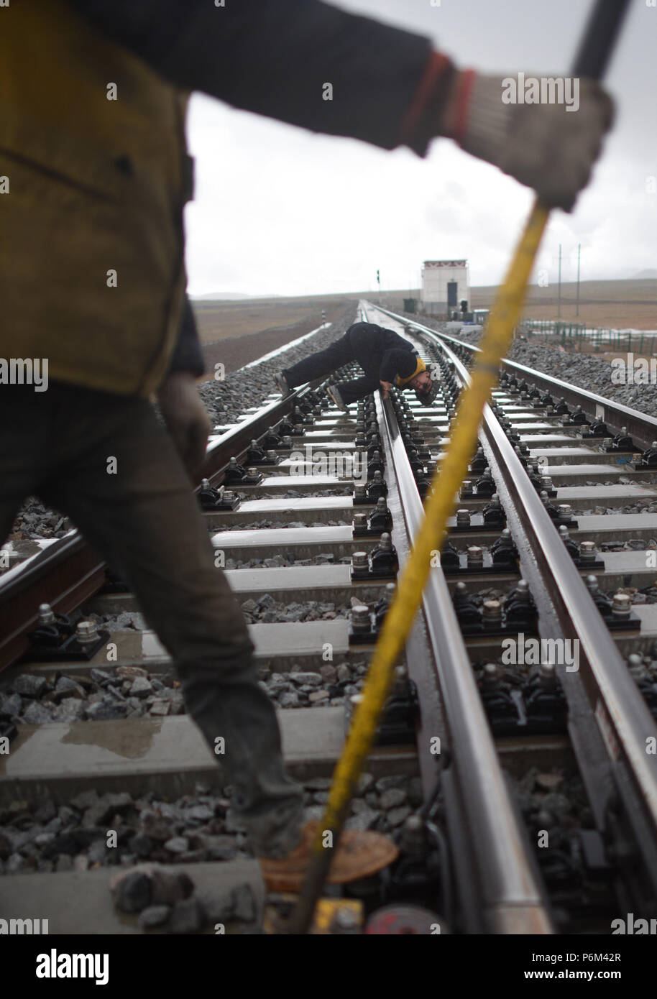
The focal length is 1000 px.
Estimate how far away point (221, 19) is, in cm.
143.8
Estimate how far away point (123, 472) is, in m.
1.675
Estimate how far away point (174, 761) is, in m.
2.273
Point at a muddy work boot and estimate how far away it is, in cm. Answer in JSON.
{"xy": [343, 864], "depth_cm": 183.6}
